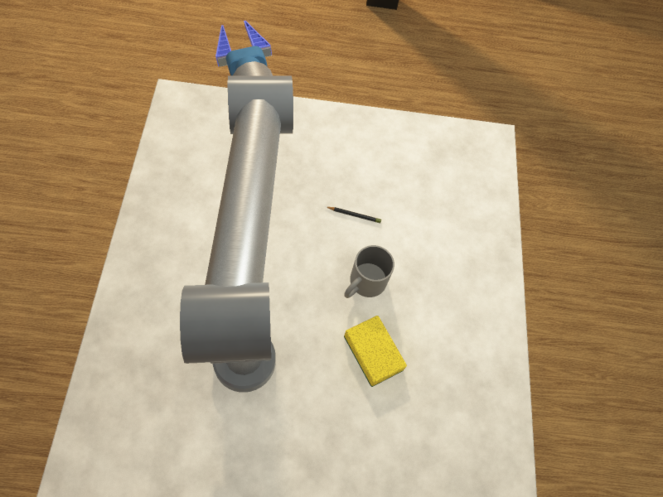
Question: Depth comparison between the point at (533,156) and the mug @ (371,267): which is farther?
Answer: The point at (533,156).

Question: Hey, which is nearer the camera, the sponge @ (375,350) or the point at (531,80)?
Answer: The sponge @ (375,350).

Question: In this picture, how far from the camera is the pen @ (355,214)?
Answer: Around 119.3 cm.

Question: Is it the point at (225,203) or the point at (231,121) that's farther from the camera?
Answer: The point at (231,121).

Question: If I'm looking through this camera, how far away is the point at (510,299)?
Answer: Around 114.9 cm.

